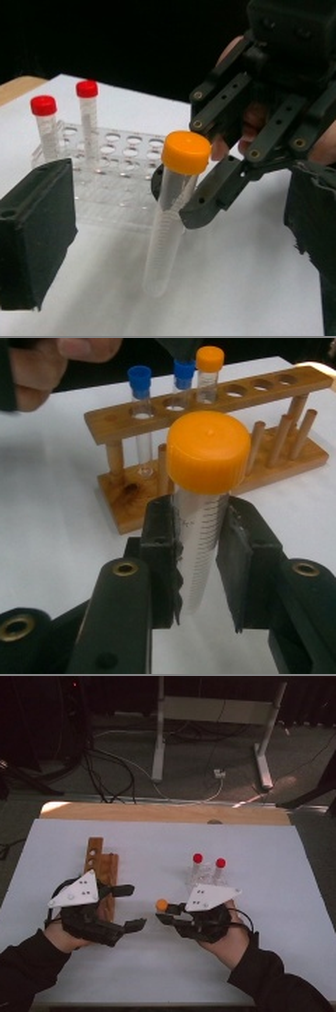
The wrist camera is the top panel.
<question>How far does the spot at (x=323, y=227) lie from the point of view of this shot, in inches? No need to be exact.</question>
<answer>Looks like 3 in.</answer>
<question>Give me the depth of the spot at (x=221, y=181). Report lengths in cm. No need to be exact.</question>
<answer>It's 15 cm away.</answer>
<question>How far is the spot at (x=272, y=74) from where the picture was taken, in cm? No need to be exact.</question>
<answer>18 cm, roughly.</answer>
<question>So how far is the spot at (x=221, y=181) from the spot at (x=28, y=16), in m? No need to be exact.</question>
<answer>About 1.48 m, straight-line.</answer>
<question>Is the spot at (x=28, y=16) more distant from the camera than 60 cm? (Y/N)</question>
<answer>Y</answer>
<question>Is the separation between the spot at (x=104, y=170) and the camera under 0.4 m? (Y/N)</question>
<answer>Y</answer>
